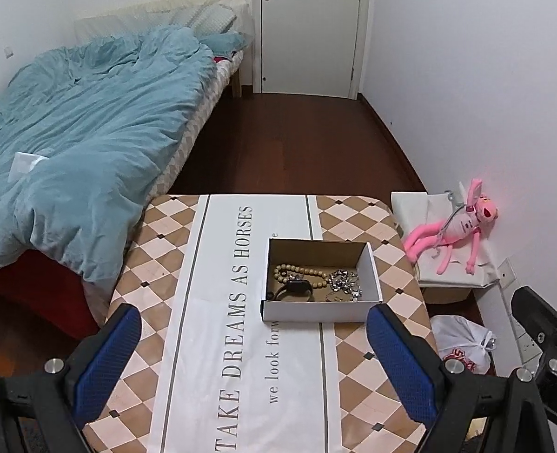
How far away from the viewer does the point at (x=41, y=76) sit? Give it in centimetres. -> Around 111.4 centimetres
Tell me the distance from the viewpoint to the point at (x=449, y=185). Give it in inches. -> Around 42.9 inches
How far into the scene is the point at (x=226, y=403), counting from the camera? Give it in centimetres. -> Around 33.8 centimetres
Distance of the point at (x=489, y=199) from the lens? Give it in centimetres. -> Around 79.6 centimetres
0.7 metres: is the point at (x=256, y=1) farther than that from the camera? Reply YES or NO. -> YES
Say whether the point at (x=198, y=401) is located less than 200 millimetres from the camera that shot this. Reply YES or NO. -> NO
